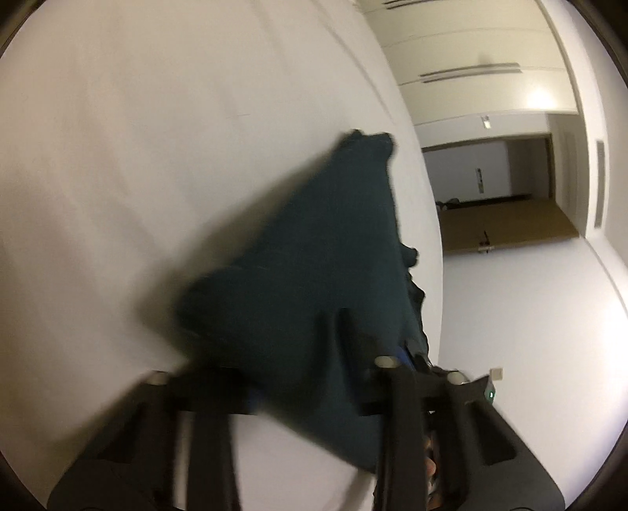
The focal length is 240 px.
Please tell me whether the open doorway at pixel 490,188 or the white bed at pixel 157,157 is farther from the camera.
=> The open doorway.
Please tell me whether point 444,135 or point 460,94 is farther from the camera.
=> Point 444,135.
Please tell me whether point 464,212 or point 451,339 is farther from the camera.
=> Point 464,212.
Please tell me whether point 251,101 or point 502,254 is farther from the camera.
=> Point 502,254.
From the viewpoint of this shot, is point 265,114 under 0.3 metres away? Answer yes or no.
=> Yes.
